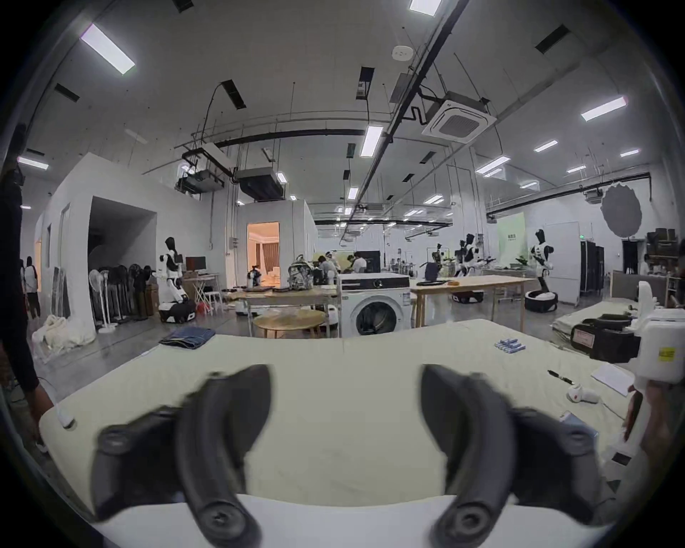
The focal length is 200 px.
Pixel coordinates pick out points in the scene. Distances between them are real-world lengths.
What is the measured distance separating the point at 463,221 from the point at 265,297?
676.8cm

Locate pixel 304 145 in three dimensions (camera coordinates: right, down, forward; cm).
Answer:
(-140.0, -468.0, 633.0)

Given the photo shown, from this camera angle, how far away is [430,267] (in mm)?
2212

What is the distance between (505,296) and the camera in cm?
373.2

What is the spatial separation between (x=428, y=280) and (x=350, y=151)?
6699mm

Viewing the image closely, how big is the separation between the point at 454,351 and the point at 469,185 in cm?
733.7

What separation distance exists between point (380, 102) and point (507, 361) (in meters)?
6.139

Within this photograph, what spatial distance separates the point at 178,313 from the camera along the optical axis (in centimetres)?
275.1

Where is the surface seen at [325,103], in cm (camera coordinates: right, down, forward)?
(-47.3, -457.4, 418.6)

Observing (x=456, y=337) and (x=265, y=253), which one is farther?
(x=265, y=253)

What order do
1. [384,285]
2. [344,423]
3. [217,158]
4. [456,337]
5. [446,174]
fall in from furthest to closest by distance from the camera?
[446,174] → [217,158] → [384,285] → [456,337] → [344,423]

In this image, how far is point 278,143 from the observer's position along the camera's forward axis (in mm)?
5967

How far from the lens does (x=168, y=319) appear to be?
2.724 m

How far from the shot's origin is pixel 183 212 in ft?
14.115

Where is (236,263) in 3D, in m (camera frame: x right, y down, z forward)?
(-3.530, -0.358, 6.158)

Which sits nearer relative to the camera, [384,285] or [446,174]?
[384,285]

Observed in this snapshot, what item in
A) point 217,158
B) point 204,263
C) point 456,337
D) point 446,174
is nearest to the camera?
point 456,337

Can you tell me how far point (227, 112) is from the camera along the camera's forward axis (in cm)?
387.8

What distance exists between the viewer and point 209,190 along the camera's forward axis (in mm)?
5101

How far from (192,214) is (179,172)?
1.420 metres

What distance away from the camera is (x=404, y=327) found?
1684 mm

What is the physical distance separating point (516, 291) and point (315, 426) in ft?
18.279

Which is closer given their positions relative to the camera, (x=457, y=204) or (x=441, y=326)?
(x=441, y=326)
